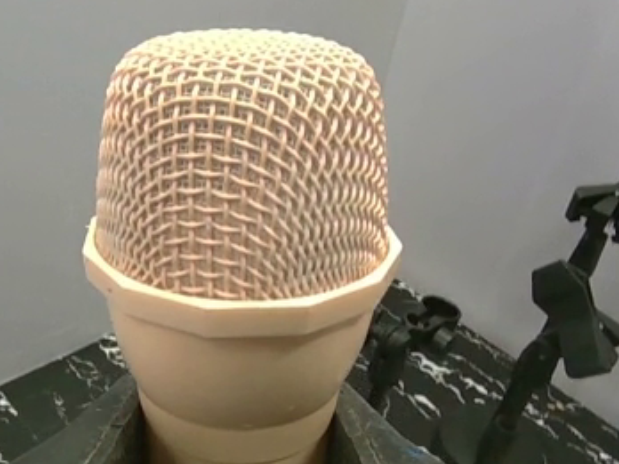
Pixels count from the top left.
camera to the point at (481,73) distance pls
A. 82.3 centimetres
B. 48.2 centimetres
A.
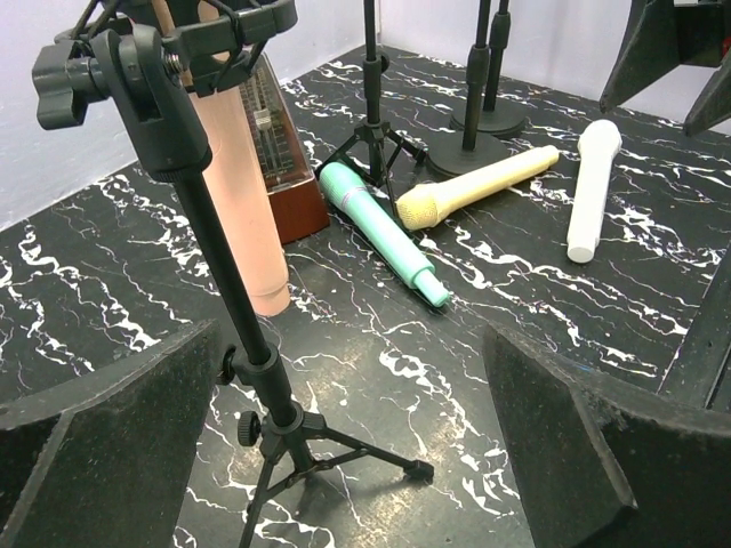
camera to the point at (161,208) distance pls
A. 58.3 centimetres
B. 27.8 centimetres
A.
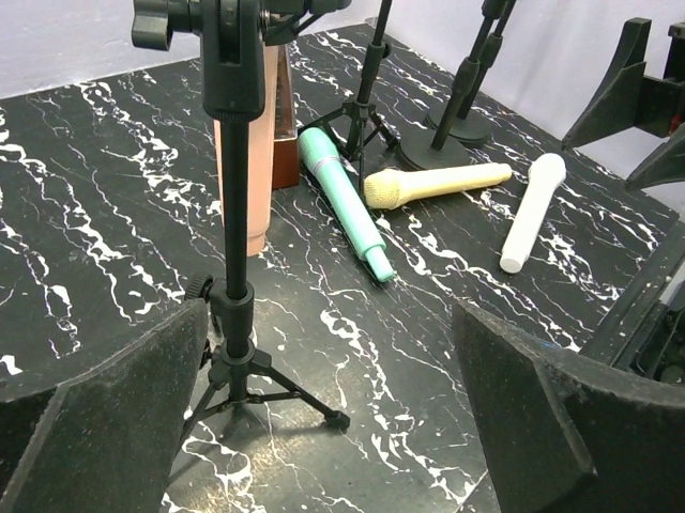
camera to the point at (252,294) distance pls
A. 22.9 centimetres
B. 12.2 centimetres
A.
